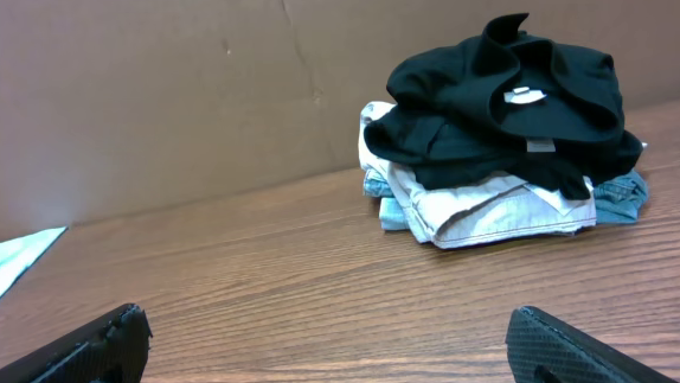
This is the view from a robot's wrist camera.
For this photo, is the spot at (379, 269) or the spot at (63, 314) closer to the camera? The spot at (379, 269)
For this photo, is the spot at (464, 242) or the spot at (660, 285) closer to the camera? The spot at (660, 285)
For this photo, is the spot at (464, 59) or the spot at (396, 19) closer to the camera? The spot at (464, 59)
Length of the straight line joining the spot at (63, 314) and the spot at (379, 269)? 417 mm
